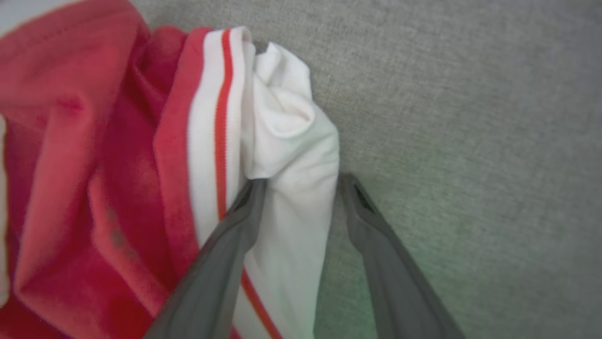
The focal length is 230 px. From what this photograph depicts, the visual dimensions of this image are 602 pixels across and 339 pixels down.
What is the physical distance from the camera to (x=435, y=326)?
5.2cm
